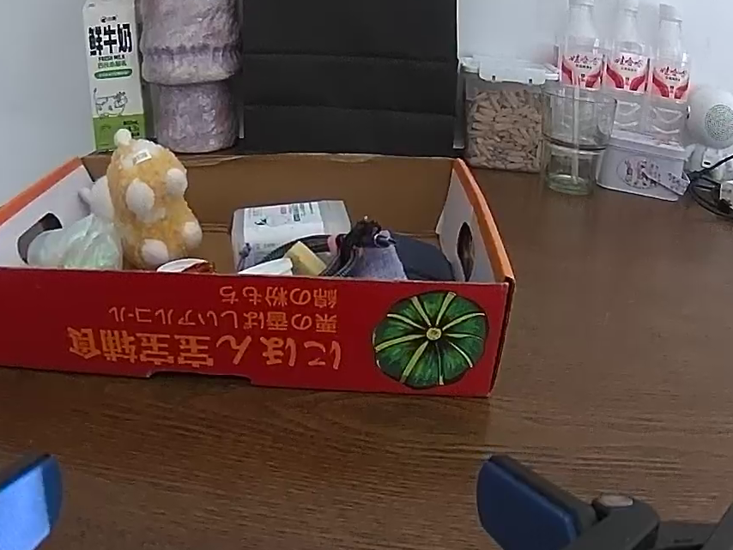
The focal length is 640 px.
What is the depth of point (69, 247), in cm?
41.3
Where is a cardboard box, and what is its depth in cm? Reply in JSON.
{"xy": [315, 333], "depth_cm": 33.0}
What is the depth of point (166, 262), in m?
0.469
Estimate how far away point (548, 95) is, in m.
0.643
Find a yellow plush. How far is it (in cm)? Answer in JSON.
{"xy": [143, 186], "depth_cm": 42.8}
